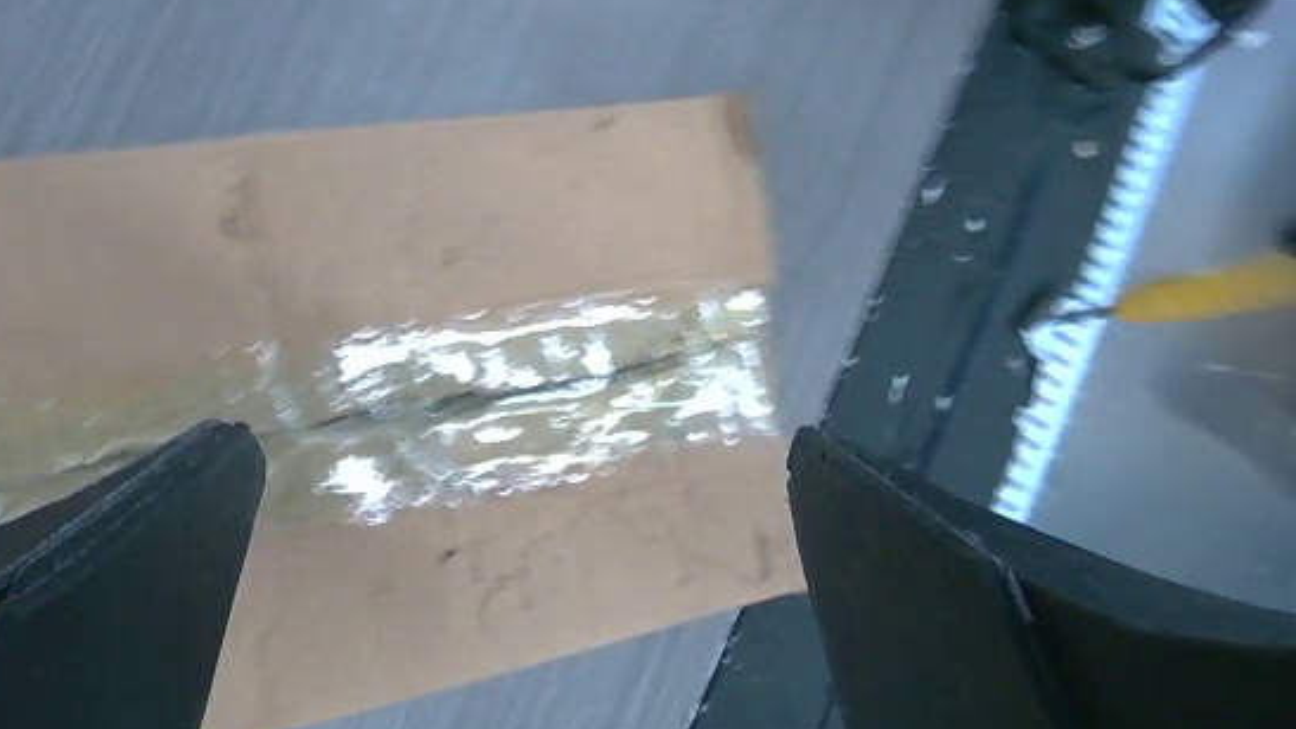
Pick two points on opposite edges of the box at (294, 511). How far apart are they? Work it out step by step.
True size ~ 16.0 cm
Opposite edges: (260, 135), (313, 720)
Size in pixels = sqrt((313 - 260)**2 + (720 - 135)**2) = 587 px
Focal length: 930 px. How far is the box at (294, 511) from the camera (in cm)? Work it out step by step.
Distance from the camera = focal length * true size / size in pixels = 930 * 16.0 / 587 = 25.3 cm
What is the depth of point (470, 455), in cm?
26.8
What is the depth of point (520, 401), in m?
0.272
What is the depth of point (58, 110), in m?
0.325
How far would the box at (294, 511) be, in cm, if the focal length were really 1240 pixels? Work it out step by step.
Distance from the camera = focal length * true size / size in pixels = 1240 * 16.0 / 587 = 33.8 cm
